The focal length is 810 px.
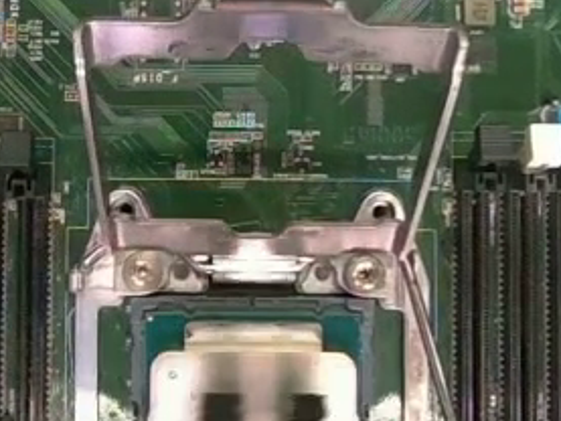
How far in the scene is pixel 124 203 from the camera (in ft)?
0.57

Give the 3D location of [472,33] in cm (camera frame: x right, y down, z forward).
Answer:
(4.2, -3.9, 17.6)

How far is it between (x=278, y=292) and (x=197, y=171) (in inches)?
1.22

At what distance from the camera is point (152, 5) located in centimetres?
17.1

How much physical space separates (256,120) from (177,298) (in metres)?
0.04

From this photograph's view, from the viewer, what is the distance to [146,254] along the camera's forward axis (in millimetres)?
168

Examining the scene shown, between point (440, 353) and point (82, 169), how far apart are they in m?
0.09

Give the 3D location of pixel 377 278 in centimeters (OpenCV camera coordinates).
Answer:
(2.0, 1.4, 17.1)

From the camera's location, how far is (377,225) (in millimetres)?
175

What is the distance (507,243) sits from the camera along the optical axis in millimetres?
177

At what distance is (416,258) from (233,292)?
0.131 feet

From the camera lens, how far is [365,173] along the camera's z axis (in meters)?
0.18

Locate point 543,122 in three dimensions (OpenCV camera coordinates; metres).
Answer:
(0.057, -0.019, 0.178)

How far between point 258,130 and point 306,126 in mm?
11

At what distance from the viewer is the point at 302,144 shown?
0.17m

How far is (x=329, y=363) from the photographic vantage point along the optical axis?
167mm

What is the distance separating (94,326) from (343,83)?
2.94 inches

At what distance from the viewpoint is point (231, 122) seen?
17.4cm
